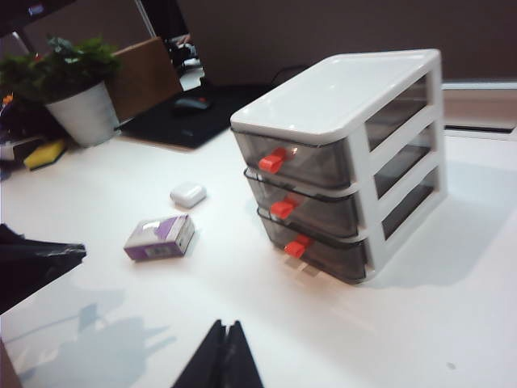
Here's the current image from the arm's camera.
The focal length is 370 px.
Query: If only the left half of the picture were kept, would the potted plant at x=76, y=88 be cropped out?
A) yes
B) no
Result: B
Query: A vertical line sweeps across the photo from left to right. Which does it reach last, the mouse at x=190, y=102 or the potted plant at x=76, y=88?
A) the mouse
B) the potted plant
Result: A
